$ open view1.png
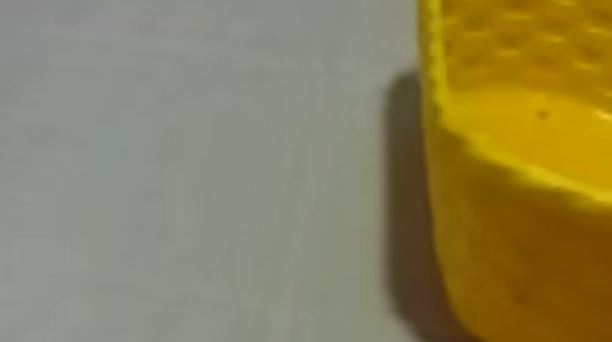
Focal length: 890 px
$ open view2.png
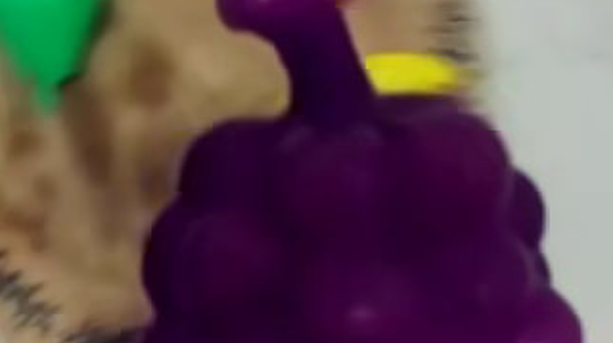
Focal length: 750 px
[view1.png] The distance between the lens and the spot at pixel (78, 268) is 342 millimetres.
